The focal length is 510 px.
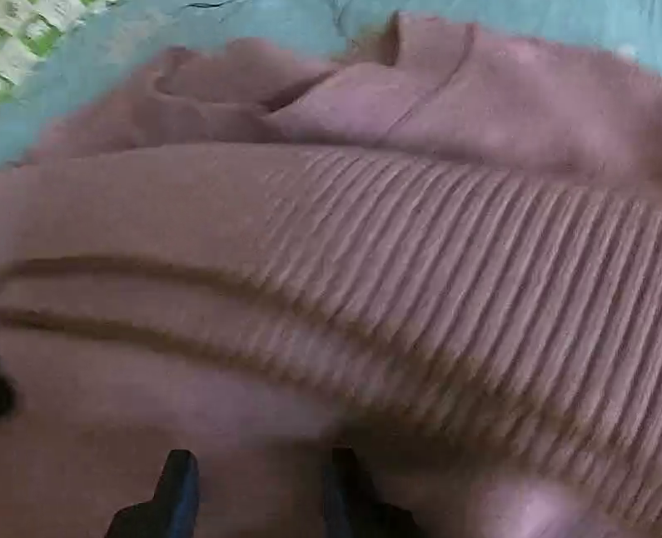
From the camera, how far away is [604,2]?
0.198 m

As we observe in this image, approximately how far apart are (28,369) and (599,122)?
210 millimetres

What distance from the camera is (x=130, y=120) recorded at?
0.821 feet

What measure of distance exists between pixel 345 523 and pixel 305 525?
2.1 centimetres

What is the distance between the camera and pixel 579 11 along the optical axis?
0.199 meters

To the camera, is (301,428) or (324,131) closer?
(301,428)

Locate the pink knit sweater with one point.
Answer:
(432,183)

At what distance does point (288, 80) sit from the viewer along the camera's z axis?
195 millimetres

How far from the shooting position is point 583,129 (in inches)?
5.99

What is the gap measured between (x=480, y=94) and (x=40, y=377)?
0.176 m

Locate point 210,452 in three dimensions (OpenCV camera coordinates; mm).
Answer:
(-29, 44, 117)

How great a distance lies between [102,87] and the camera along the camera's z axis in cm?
34.1

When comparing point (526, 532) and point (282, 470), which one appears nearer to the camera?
point (526, 532)

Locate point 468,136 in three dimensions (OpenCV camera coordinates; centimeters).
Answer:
(4.5, -4.3, 16.0)

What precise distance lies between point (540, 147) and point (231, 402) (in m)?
0.121

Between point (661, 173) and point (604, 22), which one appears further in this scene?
point (604, 22)

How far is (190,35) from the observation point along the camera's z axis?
317mm

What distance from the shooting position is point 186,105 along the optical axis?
221mm
